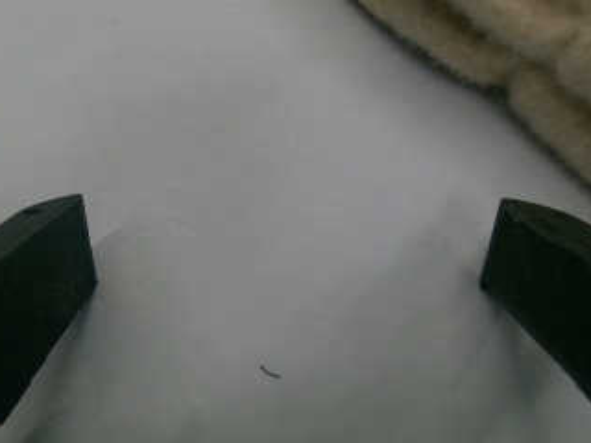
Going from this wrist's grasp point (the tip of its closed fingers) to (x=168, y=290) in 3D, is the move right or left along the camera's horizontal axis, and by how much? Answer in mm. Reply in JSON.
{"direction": "left", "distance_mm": 30}

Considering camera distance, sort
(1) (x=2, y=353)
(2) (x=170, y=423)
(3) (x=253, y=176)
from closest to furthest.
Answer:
(1) (x=2, y=353)
(2) (x=170, y=423)
(3) (x=253, y=176)

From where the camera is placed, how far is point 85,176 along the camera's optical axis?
10.1cm

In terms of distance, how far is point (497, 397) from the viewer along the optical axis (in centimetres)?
9.0

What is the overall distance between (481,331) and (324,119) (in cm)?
6.8

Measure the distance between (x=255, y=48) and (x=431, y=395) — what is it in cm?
10.7

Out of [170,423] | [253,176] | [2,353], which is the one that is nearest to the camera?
[2,353]

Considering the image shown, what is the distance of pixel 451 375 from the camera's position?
0.296 feet

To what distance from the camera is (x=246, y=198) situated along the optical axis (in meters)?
0.103

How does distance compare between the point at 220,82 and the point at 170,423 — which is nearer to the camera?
the point at 170,423

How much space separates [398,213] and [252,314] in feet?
0.150

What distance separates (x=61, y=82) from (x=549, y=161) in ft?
0.467

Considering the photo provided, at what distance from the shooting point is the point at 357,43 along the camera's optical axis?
0.130 meters

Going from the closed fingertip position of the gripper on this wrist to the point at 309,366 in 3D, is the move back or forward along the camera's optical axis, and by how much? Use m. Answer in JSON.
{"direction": "back", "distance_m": 0.025}

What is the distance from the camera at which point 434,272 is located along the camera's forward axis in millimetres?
100

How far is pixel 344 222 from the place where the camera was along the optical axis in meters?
0.103

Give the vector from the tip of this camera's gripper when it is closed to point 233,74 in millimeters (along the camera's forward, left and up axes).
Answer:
(7, 19, 51)

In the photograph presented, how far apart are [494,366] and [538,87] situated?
7.4 centimetres

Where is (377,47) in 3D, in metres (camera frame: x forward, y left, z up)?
(0.130, -0.026, 0.056)

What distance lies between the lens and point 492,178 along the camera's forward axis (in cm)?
11.3

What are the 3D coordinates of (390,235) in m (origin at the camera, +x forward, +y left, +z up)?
(0.103, -0.024, -0.003)

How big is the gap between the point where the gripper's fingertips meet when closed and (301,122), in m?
0.035

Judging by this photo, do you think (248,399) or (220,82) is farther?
(220,82)

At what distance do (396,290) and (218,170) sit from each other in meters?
0.054

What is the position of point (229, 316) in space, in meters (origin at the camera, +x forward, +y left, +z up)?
(0.090, 0.015, -0.022)

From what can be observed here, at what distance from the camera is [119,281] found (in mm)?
91
